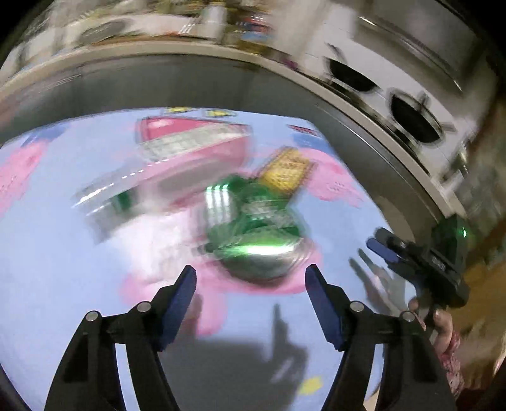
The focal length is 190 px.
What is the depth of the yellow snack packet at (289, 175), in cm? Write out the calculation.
Real size ~ 5.8 cm
Endpoints: (272, 159), (300, 186)
Apparent size = sqrt((300 - 272)**2 + (186 - 159)**2) = 39 px
Distance = focal length * real size / apparent size = 190 * 5.8 / 39 = 28.3 cm
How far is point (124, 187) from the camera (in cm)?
14.8
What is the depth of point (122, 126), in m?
0.26
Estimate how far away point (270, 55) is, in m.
0.88
